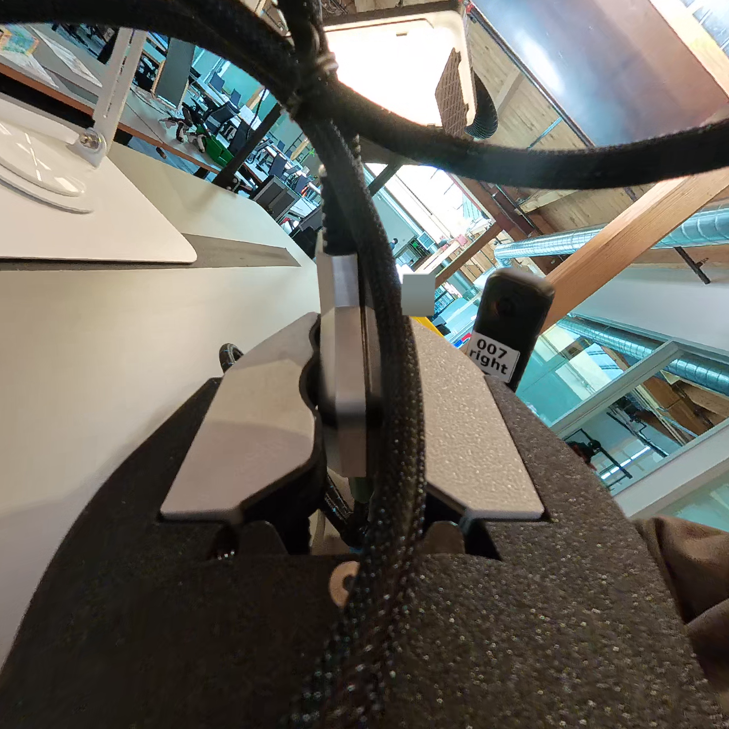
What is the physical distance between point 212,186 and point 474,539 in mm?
653

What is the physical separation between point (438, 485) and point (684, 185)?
227.7cm

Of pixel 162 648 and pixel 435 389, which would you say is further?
pixel 435 389

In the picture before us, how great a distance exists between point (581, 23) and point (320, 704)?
2.602m

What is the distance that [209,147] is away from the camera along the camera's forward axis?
2.481 m

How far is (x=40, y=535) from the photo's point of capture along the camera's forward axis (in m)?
0.116

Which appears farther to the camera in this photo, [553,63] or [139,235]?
[553,63]

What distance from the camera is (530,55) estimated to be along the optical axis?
5.780ft

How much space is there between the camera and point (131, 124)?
1.665m

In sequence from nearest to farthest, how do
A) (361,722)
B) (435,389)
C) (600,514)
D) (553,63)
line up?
(361,722) < (600,514) < (435,389) < (553,63)

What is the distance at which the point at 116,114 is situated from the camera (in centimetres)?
27.5

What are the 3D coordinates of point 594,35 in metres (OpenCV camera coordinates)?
(1.129, -1.621, 1.687)

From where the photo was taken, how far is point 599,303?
4.206m

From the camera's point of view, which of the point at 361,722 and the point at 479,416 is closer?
the point at 361,722

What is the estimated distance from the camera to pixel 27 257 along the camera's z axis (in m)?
0.178

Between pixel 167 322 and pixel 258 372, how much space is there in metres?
0.181

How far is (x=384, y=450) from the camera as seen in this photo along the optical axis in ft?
0.218

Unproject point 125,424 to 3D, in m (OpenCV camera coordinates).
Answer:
(-0.111, 0.027, 0.165)

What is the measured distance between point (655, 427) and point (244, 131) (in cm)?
631.0

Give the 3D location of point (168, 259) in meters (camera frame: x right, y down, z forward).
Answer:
(-0.163, -0.089, 0.287)

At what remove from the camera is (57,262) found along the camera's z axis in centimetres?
19.6

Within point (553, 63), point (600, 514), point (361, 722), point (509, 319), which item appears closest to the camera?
point (361, 722)

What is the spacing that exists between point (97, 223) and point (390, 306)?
27.4 centimetres
